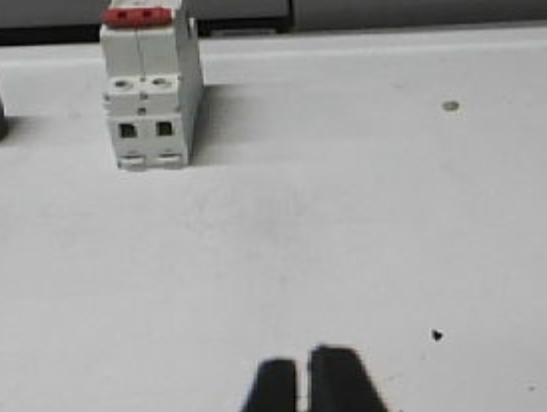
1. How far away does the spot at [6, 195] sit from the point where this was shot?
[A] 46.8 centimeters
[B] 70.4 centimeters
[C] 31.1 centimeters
[A]
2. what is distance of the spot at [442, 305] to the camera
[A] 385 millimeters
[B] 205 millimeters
[A]
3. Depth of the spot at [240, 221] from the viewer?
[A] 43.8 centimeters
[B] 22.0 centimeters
[A]
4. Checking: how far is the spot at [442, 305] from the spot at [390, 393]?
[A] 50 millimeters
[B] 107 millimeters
[A]
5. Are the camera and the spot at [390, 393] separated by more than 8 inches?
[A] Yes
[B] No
[A]
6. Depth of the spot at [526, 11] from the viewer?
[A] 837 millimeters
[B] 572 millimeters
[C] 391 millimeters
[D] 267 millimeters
[B]
